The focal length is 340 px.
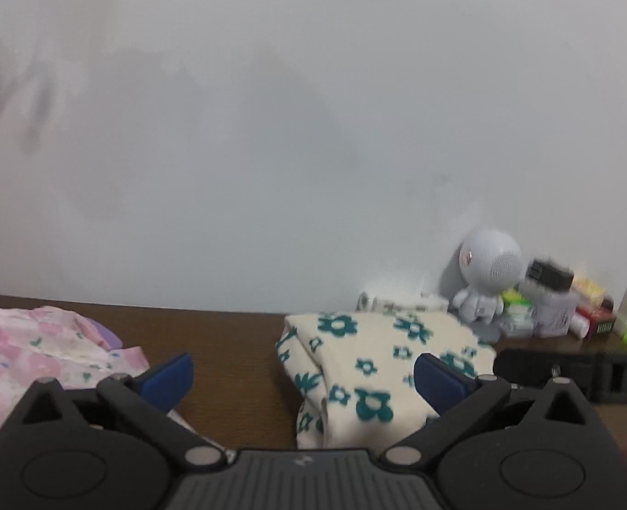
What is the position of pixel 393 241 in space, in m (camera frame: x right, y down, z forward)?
(0.094, -0.016, 0.398)

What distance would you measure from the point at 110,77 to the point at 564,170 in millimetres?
629

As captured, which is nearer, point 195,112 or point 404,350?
point 404,350

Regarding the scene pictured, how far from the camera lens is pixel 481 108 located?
368 millimetres

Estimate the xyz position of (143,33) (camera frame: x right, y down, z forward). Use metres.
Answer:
(-0.172, -0.232, 0.265)

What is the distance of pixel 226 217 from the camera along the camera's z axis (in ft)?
1.139

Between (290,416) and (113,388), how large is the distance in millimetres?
171

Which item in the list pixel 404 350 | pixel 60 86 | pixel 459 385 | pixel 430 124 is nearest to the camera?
pixel 459 385

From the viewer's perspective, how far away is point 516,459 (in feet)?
0.162

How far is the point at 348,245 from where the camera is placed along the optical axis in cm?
38.7

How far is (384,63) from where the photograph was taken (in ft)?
1.080

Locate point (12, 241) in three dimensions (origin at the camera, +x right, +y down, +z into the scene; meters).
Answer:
(-0.359, -0.024, 0.289)

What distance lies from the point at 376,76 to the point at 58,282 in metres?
0.431

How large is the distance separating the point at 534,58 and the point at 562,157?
0.161 m

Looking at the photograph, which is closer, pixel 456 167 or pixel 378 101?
pixel 378 101

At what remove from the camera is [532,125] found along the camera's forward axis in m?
0.390

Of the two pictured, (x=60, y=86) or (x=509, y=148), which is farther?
(x=509, y=148)

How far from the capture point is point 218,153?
0.325m

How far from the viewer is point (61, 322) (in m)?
0.165

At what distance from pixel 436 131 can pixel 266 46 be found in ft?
0.697

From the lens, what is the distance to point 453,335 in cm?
25.8

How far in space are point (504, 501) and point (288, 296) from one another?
0.355 meters

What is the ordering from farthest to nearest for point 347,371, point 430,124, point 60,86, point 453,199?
point 453,199 > point 430,124 > point 60,86 > point 347,371
